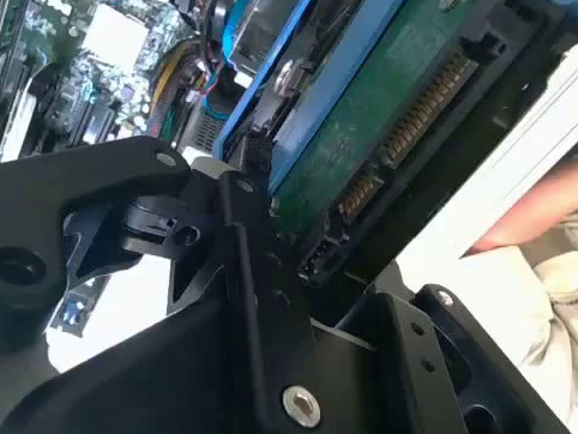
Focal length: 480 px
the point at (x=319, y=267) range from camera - 12 cm
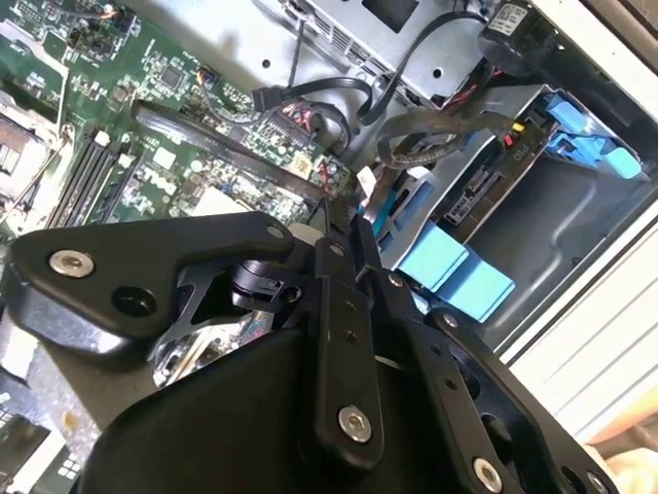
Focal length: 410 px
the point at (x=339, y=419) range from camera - 6 cm
